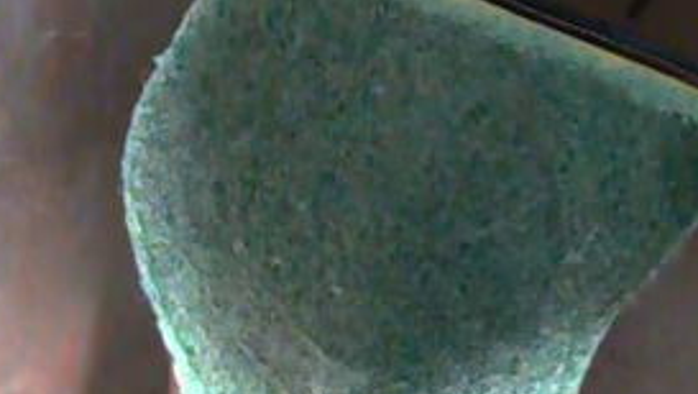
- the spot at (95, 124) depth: 5.1 inches.
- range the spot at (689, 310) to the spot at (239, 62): 3.1 inches.
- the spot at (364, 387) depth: 4.3 inches.
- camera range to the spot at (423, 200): 4.0 inches.
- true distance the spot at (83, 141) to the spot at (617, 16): 3.2 inches.
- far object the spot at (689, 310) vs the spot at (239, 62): The spot at (689, 310).
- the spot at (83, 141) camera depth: 5.1 inches.
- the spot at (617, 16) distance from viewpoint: 4.6 inches.
